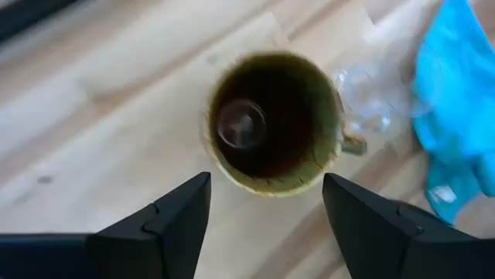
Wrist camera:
1. How far does the TCP still need to travel forward to reach the level of the turquoise cloth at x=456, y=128 in metres?
0.227 m.
2. How far are the pincers' tips from the mug in metres?
0.169 m.
3. Say whether the turquoise cloth is left of the gripper.
No.
